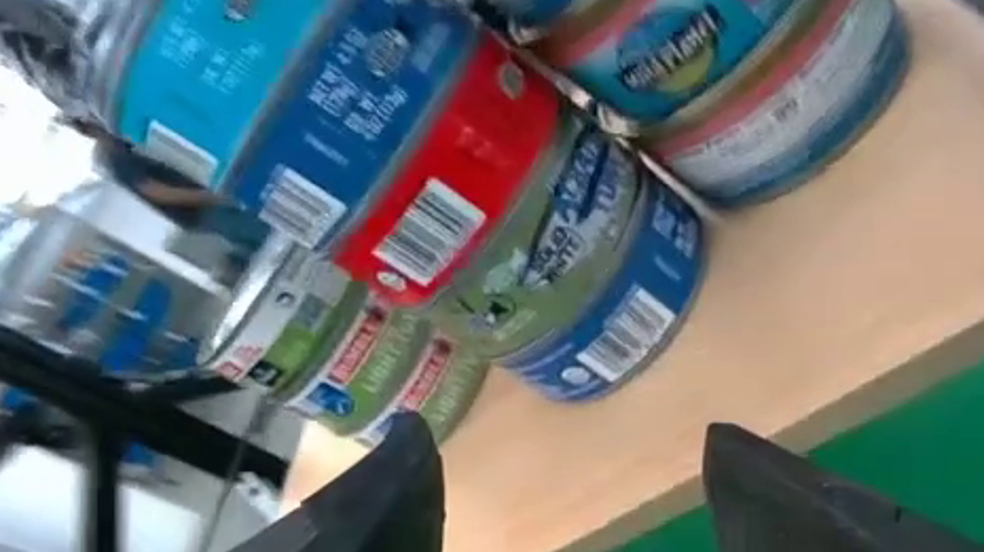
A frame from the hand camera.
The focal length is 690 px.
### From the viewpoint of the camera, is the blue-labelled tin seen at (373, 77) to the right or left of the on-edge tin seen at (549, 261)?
Left

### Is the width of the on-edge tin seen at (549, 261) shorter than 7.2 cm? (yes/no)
Yes

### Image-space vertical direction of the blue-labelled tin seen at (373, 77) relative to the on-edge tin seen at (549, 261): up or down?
Up

